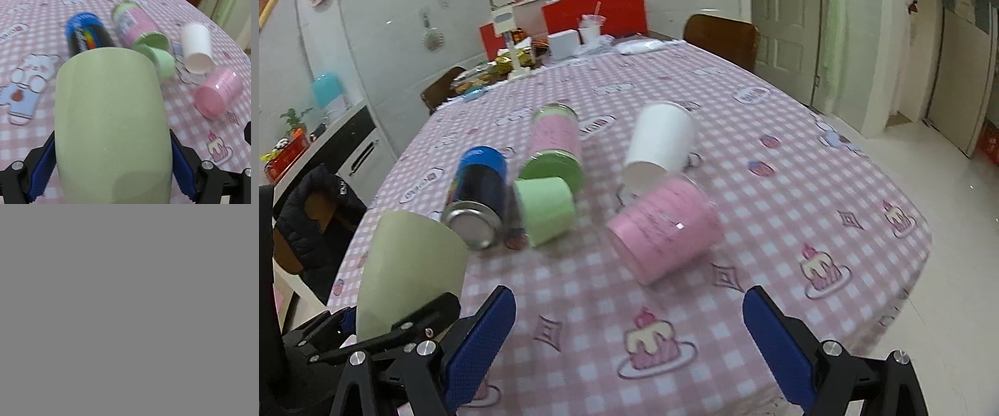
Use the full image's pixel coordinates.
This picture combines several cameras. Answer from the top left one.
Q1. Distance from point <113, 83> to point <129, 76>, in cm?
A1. 1.0

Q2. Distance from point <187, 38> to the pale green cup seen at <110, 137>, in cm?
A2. 26.9

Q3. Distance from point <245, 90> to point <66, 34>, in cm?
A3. 38.2

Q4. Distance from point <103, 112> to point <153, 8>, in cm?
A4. 47.8

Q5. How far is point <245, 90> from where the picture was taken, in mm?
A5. 295

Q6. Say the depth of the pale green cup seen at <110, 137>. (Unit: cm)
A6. 7.6

